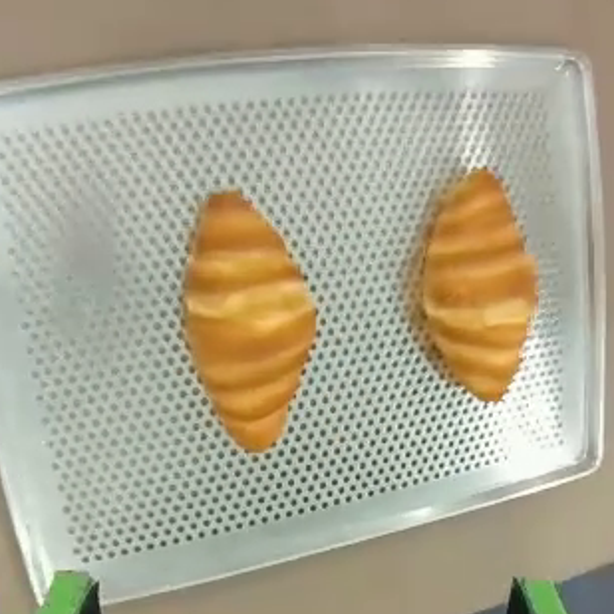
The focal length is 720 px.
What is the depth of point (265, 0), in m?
0.376
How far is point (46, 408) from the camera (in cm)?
39.2
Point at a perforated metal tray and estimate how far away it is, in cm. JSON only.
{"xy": [76, 175], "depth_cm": 36.8}
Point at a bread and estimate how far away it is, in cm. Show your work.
Location: (249, 305)
Endpoints: (249, 201), (249, 450)
Apparent size = 450 - 201 = 249 px
Physical size ≈ 13.8 cm
Distance = focal length * physical size / apparent size = 720 * 13.8 / 249 = 39.9 cm
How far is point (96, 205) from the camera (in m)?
0.375
